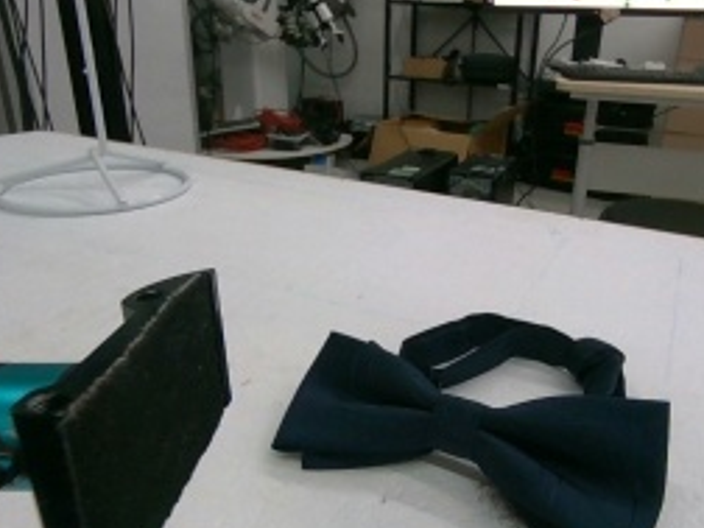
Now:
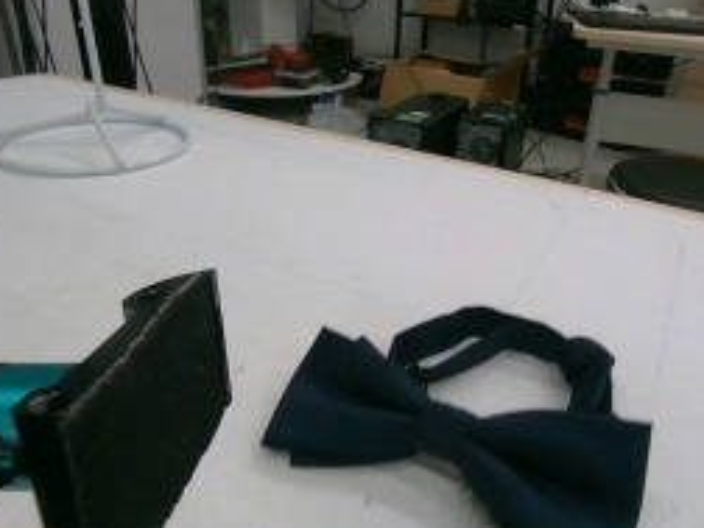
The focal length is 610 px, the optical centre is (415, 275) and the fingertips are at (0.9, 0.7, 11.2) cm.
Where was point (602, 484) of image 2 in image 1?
[623, 466]
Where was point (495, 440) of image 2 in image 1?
[513, 427]
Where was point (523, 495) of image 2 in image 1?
[544, 482]
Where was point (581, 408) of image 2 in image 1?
[596, 395]
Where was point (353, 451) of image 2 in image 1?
[366, 449]
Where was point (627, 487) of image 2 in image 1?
[649, 467]
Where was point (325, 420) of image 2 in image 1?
[336, 419]
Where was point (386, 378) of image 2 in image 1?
[398, 374]
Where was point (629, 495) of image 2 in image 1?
[652, 476]
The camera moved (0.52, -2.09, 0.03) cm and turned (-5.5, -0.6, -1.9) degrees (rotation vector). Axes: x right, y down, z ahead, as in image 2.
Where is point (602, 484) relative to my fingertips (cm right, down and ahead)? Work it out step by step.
In image 1: (623, 466)
Lens distortion: small
With the camera's turn undone = (623, 466) rotated by (5.5, 0.6, 1.9) degrees = (619, 411)
Shift in y = 411 − 484 = -73 px
Pixels from centre = 411 − 275 = 136 px
Depth = (focal length × move down − pixels from centre × move ahead) / shift = (610 × (-2.09) − 136 × 0.03) / (-73) = (-1274.9 − 4.08) / (-73) = -1278.98 / (-73) = 17.5 cm
Right of the camera = (x − centre x) × depth / focal length = (602 − 415) × 17.5 / 610 = 5.4 cm
Down from the camera = (y − centre y) × depth / focal length = (484 − 275) × 17.5 / 610 = 6.0 cm
From the fingertips = (right, down, depth) − fingertips = (5.4, 6.0, 17.5) − (0.9, 0.7, 11.2) = (4.5, 5.3, 6.3) cm
Would the fingertips close on that exact spot? no
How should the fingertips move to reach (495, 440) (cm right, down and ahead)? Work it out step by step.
In image 1: (513, 427)
Lens distortion: small
With the camera's turn undone = (513, 427) rotated by (5.5, 0.6, 1.9) degrees = (514, 369)
Shift in y = 369 − 440 = -71 px
Pixels from centre = 369 − 275 = 94 px
Depth = (focal length × move down − pixels from centre × move ahead) / shift = (610 × (-2.09) − 94 × 0.03) / (-71) = (-1274.9 − 2.82) / (-71) = -1277.72 / (-71) = 18.0 cm
Right of the camera = (x − centre x) × depth / focal length = (495 − 415) × 18.0 / 610 = 2.4 cm
Down from the camera = (y − centre y) × depth / focal length = (440 − 275) × 18.0 / 610 = 4.9 cm
From the fingertips = (right, down, depth) − fingertips = (2.4, 4.9, 18.0) − (0.9, 0.7, 11.2) = (1.5, 4.2, 6.8) cm
Would the fingertips close on that exact spot? no
